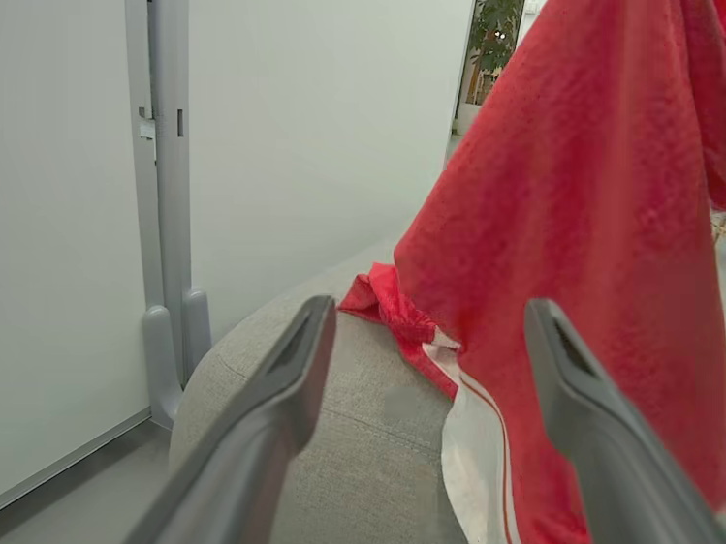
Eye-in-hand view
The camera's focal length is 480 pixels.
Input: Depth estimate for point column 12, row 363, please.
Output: about 0.532 m
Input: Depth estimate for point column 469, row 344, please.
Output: about 0.292 m
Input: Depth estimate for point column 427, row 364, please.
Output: about 0.374 m
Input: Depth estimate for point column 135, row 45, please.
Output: about 0.560 m
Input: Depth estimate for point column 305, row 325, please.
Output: about 0.097 m
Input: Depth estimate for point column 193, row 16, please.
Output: about 0.609 m
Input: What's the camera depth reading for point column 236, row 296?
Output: about 0.827 m
